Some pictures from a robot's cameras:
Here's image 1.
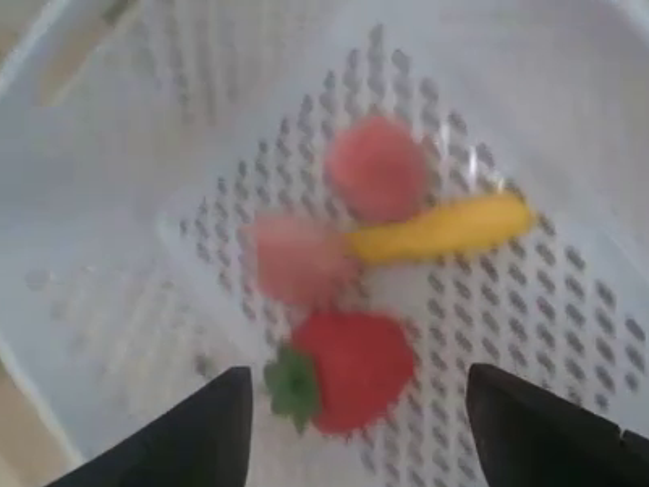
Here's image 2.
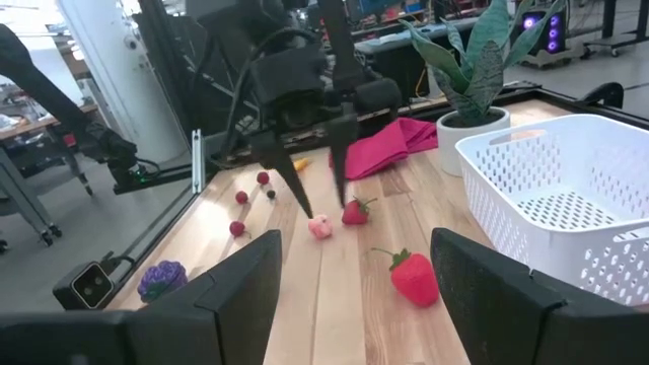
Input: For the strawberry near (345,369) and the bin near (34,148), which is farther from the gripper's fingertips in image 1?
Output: the bin
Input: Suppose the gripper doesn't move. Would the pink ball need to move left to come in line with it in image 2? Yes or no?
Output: no
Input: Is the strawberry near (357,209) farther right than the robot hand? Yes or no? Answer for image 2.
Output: yes
